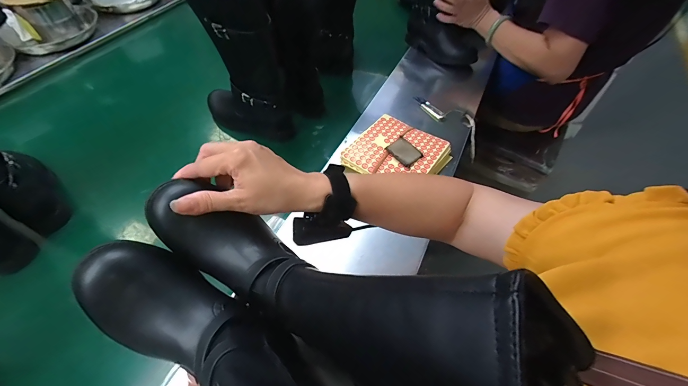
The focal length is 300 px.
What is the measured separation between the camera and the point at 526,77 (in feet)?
2.73

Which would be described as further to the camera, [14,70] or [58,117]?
[58,117]

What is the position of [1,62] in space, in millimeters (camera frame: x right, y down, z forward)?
(-899, -342, 785)

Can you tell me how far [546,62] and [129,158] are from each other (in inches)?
40.13

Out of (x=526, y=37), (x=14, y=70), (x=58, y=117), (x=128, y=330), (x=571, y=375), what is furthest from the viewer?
(x=58, y=117)

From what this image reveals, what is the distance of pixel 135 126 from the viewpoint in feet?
2.61

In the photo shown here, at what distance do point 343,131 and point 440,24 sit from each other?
40.8 cm

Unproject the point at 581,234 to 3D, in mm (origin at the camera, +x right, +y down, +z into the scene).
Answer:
(194, 34, 244)

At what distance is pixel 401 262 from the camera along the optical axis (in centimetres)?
50.1

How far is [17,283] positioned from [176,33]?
993mm

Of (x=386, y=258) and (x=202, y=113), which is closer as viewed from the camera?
(x=386, y=258)

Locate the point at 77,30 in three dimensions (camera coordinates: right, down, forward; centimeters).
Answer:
(-79.6, -48.5, 89.0)

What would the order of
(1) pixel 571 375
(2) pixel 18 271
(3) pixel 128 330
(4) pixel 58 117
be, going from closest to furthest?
(1) pixel 571 375
(3) pixel 128 330
(2) pixel 18 271
(4) pixel 58 117

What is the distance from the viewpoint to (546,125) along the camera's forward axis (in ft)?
3.22

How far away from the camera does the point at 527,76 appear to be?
832 millimetres

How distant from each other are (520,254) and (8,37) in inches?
54.52

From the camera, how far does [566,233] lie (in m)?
0.25

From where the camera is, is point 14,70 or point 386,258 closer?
point 386,258

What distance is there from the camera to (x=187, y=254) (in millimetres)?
285

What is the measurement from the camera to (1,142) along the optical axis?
31.44 inches

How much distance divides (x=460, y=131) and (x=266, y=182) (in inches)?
22.17

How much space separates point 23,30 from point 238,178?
1.13 m

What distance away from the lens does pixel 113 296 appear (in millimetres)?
251
